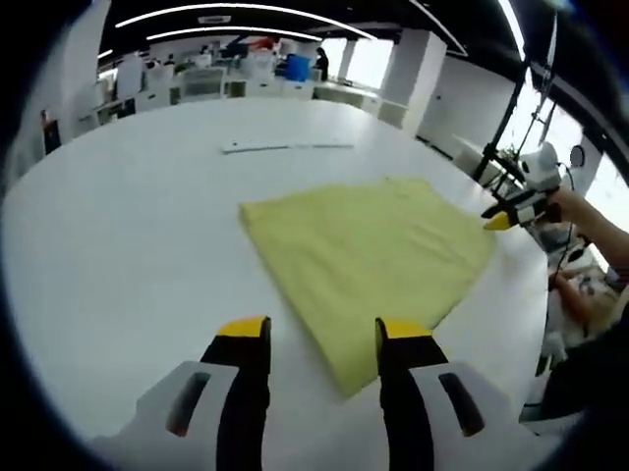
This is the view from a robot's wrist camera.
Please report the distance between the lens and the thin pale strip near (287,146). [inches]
Looks like 14.8 inches.
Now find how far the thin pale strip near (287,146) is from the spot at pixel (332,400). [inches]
They're about 15.5 inches apart.
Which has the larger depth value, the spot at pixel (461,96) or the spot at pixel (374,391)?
The spot at pixel (461,96).
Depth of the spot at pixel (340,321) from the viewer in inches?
About 5.8 inches from the camera.
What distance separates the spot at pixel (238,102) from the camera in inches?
Approximately 25.1 inches.
